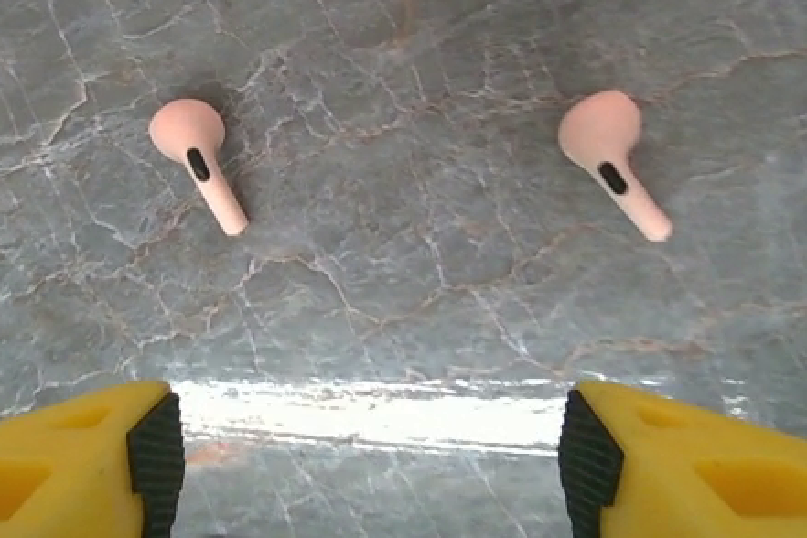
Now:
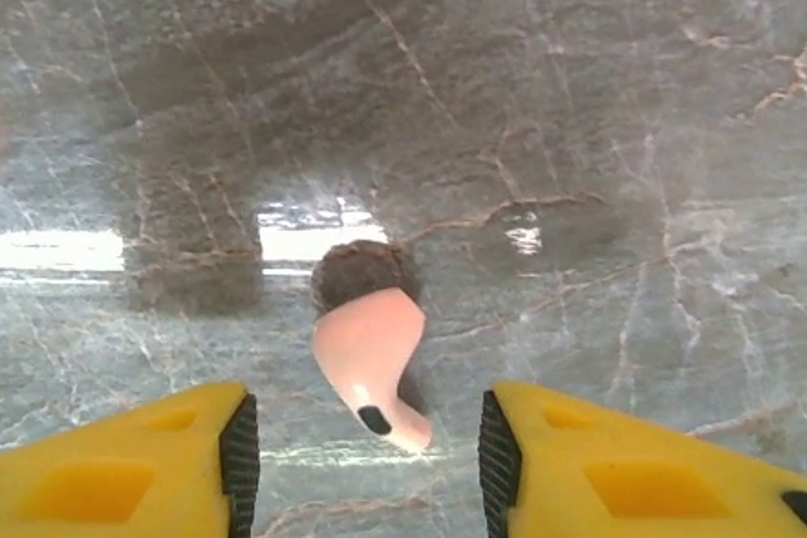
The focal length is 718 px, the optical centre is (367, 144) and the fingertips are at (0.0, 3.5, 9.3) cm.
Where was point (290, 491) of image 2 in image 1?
[584, 323]
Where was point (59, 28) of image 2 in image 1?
out of view
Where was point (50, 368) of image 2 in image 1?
[417, 194]
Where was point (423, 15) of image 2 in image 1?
out of view
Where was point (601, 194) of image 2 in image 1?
out of view
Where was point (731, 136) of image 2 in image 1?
out of view
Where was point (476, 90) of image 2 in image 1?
out of view
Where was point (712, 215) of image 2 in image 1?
out of view
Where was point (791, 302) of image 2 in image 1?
out of view
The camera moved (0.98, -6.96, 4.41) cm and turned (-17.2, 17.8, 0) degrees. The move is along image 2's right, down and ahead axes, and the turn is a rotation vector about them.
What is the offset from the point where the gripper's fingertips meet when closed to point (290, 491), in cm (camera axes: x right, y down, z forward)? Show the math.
Match in image 1: (584, 323)
Lens distortion: small
With the camera's turn undone = (584, 323) rotated by (17.2, -17.8, 0) degrees = (350, 99)
Disparity in y = 99 - 491 = -392 px
Pixels from centre = 99 - 144 = -45 px
Depth = (focal length * move down - pixels from centre * move ahead) / disparity = (718 * (-6.96) - (-45) * 4.41) / (-392) = (-4997.28 - (-198.45)) / (-392) = -4798.83 / (-392) = 12.2 cm
Right of the camera = (x - centre x) * depth / focal length = (290 - 367) * 12.2 / 718 = -1.3 cm
Down from the camera = (y - centre y) * depth / focal length = (491 - 144) * 12.2 / 718 = 5.9 cm
Offset = (right, down, depth) - fingertips = (-1.3, 5.9, 12.2) - (0.0, 3.5, 9.3) = (-1.3, 2.4, 2.9) cm
Between the fingers? no
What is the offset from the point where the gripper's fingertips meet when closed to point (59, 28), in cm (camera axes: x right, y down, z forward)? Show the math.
Match in image 1: out of view, so can't triangulate
Depth: about 8.5 cm
Right of the camera = (x - centre x) * depth / focal length = (59 - 367) * 8.5 / 718 = -3.6 cm
Down from the camera = (y - centre y) * depth / focal length = (28 - 144) * 8.5 / 718 = -1.4 cm
Offset = (right, down, depth) - fingertips = (-3.6, -1.4, 8.5) - (0.0, 3.5, 9.3) = (-3.6, -4.9, -0.8) cm
Between the fingers? no
